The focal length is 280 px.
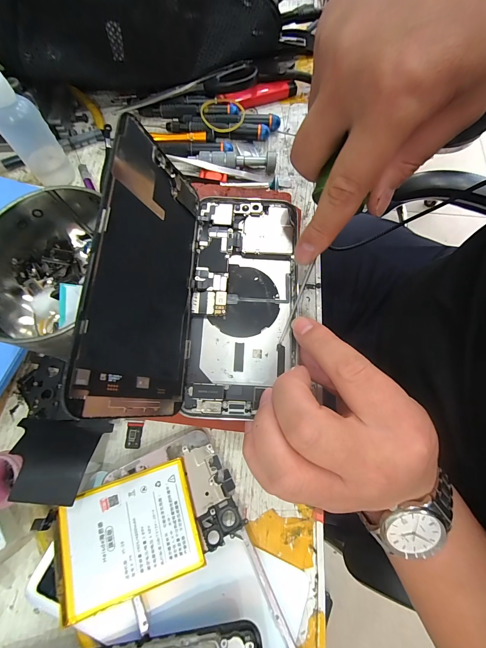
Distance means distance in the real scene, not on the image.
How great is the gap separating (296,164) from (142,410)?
17.0 cm

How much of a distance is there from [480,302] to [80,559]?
1.093ft

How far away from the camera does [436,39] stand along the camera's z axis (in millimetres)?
110

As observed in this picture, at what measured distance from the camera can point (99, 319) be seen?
0.401 ft

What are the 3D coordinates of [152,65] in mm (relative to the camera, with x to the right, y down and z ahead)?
(-90, -259, 276)

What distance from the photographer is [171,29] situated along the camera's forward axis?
26.3cm

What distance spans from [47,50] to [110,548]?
0.386 meters

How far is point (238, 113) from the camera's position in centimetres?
29.1

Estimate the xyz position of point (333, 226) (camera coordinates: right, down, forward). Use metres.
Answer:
(0.052, -0.056, 0.160)

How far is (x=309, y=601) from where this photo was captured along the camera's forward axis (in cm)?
17.1

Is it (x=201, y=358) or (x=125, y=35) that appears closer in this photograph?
(x=201, y=358)

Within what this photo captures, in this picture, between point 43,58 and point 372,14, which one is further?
point 43,58

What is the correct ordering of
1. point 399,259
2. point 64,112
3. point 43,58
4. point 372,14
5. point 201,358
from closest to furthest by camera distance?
point 372,14, point 201,358, point 43,58, point 64,112, point 399,259

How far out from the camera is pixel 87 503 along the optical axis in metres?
0.168

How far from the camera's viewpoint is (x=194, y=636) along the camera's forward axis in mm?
147

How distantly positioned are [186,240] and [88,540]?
193 mm

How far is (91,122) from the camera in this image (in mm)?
299

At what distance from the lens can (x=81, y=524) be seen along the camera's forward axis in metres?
0.164

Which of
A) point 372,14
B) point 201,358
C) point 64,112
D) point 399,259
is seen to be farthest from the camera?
point 399,259

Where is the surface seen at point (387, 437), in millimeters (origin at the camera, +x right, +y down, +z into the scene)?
(72, 57, 138)

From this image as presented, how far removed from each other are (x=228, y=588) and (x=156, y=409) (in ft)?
0.404

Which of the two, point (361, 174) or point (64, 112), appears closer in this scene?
point (361, 174)

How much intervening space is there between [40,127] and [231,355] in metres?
0.257
